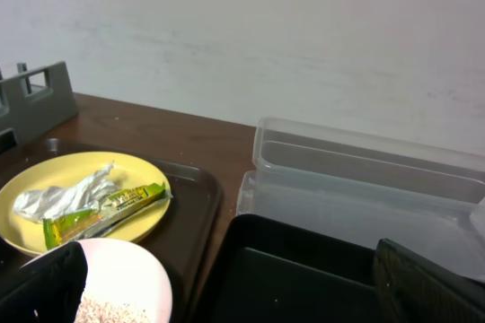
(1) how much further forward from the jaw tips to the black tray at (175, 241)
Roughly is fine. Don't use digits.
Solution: eighteen centimetres
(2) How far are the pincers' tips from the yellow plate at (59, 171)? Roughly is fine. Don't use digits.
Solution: thirty-five centimetres
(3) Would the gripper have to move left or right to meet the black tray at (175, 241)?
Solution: left
